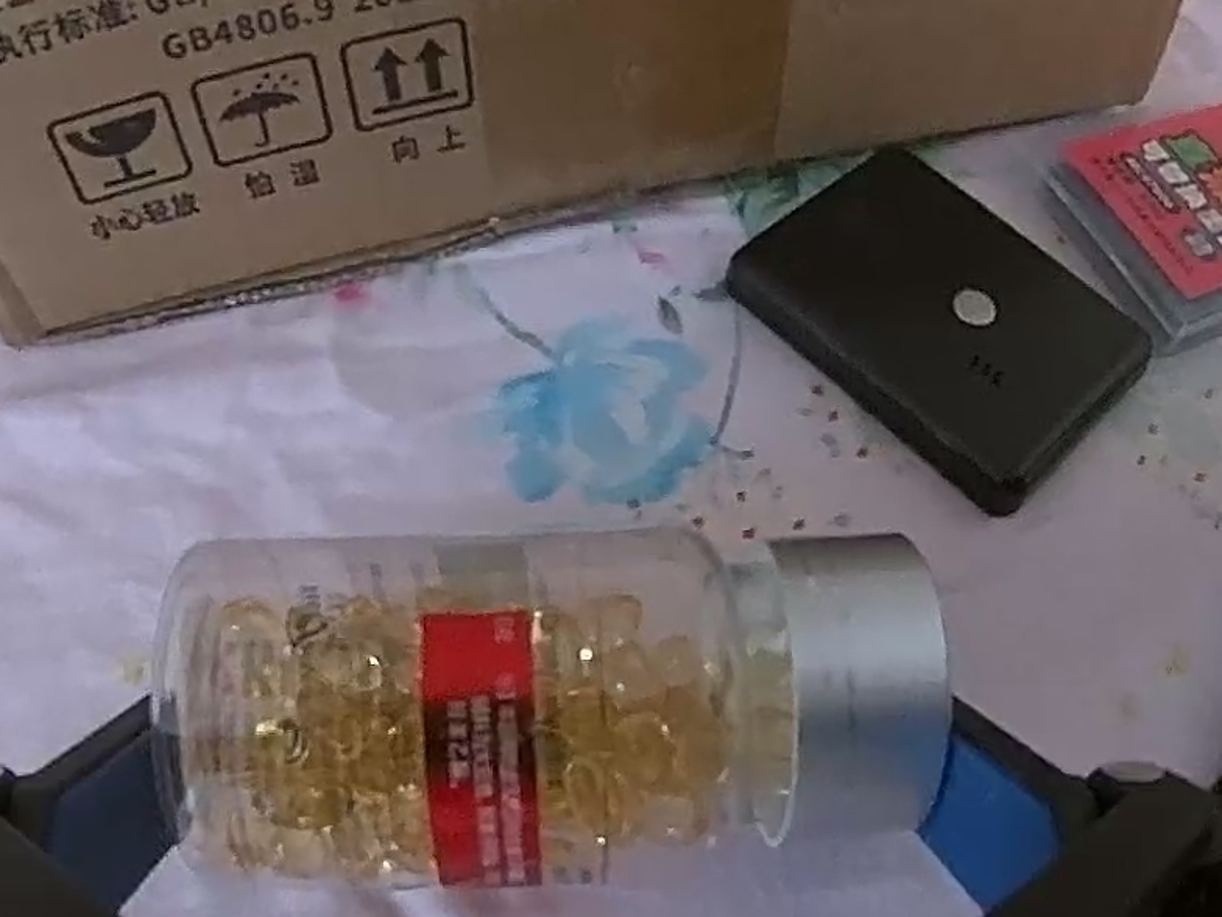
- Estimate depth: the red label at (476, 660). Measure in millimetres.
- 120 mm
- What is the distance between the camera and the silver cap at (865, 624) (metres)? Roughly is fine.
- 0.12 m
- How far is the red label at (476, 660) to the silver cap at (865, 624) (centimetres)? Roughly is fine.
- 4 cm
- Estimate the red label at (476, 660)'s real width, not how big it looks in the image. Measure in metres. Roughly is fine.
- 0.01 m
